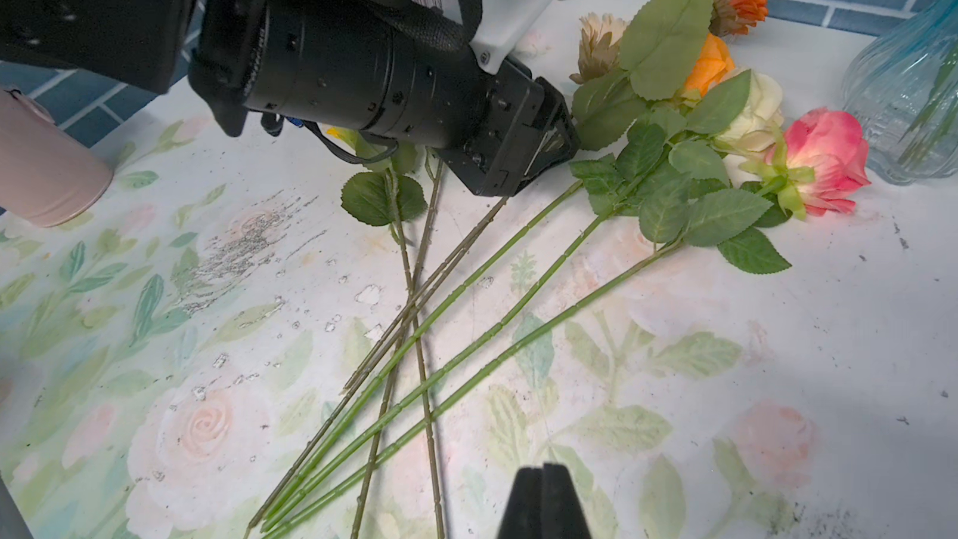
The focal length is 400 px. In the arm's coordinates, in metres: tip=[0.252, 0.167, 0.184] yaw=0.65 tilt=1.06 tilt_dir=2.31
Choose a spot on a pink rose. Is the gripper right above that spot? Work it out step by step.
Pink rose: pixel (775, 434)
Spot straight below the gripper: (578, 519)
Offset right in the picture ~ 0.121 m
Offset up in the picture ~ 0.042 m
Picture right, in the arm's axes = (cos(yaw), sin(yaw)) = (cos(0.65), sin(0.65)) = (0.796, 0.605)
Picture up, in the arm's axes = (-sin(yaw), cos(yaw)) = (-0.605, 0.796)
Move = offset right * picture right + offset up * picture up = 0.121 * (0.796, 0.605) + 0.042 * (-0.605, 0.796) = (0.071, 0.107) m
Goal = tip + move = (0.252, 0.167) + (0.071, 0.107) = (0.323, 0.274) m
Distance to move = sqrt(0.071**2 + 0.107**2) = 0.128 m
Lined up (within 0.02 m)? 0.128 >= 0.02, so no
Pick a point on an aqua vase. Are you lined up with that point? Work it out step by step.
Aqua vase: pixel (950, 83)
Spot straight below the gripper: (578, 519)
Offset right in the picture ~ 0.251 m
Offset up in the picture ~ 0.218 m
Picture right, in the arm's axes = (cos(yaw), sin(yaw)) = (cos(0.65), sin(0.65)) = (0.796, 0.605)
Picture up, in the arm's axes = (-sin(yaw), cos(yaw)) = (-0.605, 0.796)
Move = offset right * picture right + offset up * picture up = 0.251 * (0.796, 0.605) + 0.218 * (-0.605, 0.796) = (0.068, 0.325) m
Goal = tip + move = (0.252, 0.167) + (0.068, 0.325) = (0.320, 0.492) m
Distance to move = sqrt(0.068**2 + 0.325**2) = 0.332 m
Lined up (within 0.02 m)? 0.332 >= 0.02, so no
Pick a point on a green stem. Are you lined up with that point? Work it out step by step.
Green stem: pixel (588, 300)
Spot straight below the gripper: (578, 519)
Offset right in the picture ~ 0.015 m
Offset up in the picture ~ 0.131 m
Picture right, in the arm's axes = (cos(yaw), sin(yaw)) = (cos(0.65), sin(0.65)) = (0.796, 0.605)
Picture up, in the arm's axes = (-sin(yaw), cos(yaw)) = (-0.605, 0.796)
Move = offset right * picture right + offset up * picture up = 0.015 * (0.796, 0.605) + 0.131 * (-0.605, 0.796) = (-0.067, 0.113) m
Goal = tip + move = (0.252, 0.167) + (-0.067, 0.113) = (0.185, 0.280) m
Distance to move = sqrt((-0.067)**2 + 0.113**2) = 0.131 m
Lined up (within 0.02 m)? 0.131 >= 0.02, so no
